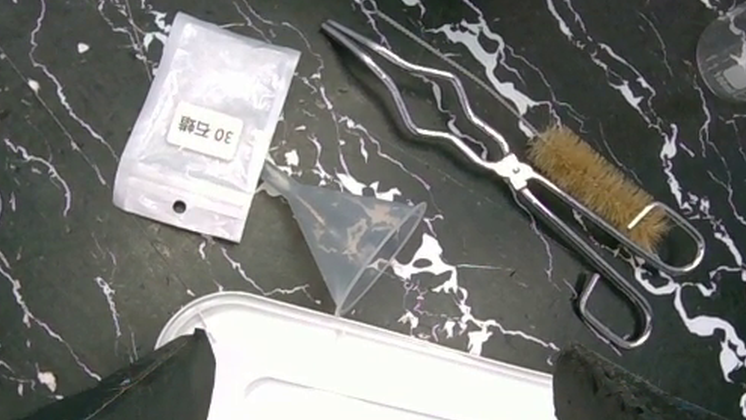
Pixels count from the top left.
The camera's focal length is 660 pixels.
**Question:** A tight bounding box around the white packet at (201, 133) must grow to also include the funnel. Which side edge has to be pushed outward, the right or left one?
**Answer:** right

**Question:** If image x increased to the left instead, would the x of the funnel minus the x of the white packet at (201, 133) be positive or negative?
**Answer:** negative

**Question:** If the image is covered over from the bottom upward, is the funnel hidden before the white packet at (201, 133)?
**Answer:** yes

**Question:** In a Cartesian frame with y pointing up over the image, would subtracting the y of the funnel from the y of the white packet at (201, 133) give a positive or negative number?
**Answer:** positive

